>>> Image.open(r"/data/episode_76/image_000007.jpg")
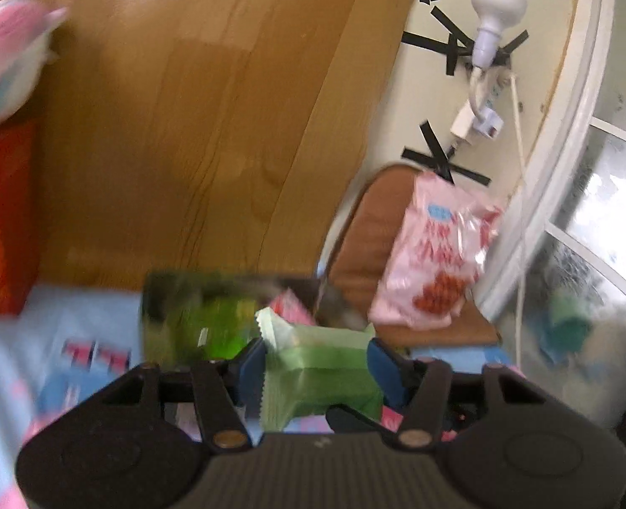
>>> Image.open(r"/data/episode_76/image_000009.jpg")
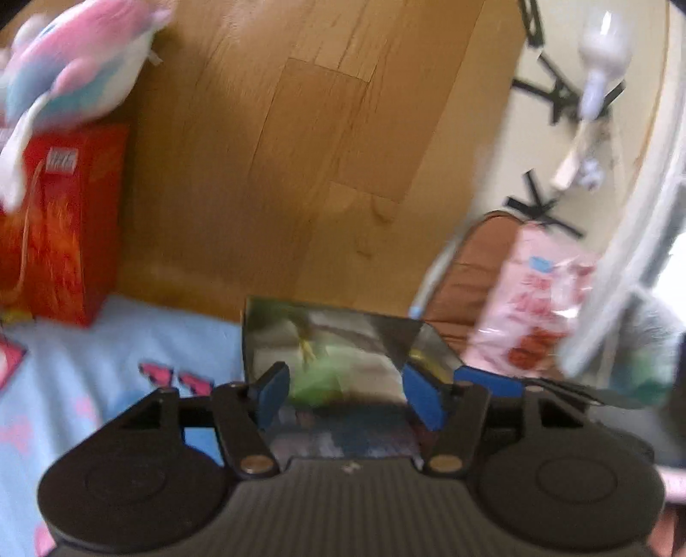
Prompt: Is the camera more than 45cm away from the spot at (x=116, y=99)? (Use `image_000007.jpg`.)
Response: No

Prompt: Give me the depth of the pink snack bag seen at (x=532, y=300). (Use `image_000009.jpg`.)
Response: Around 37.4cm

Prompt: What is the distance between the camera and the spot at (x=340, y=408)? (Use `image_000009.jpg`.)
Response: Around 19.3cm

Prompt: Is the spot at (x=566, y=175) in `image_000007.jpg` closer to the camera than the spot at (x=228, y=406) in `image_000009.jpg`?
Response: No

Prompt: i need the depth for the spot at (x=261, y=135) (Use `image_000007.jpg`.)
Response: Around 33.5cm

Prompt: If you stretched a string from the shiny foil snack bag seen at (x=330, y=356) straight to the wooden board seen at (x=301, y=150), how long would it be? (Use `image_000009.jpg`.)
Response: Around 21.2cm

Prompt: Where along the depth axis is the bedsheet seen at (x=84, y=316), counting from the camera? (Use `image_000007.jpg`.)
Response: Around 26.8cm

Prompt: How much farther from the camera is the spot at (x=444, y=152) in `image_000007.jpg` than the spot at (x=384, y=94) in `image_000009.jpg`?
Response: 16.1cm

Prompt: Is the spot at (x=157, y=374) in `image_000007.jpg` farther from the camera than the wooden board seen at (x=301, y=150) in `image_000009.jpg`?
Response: No

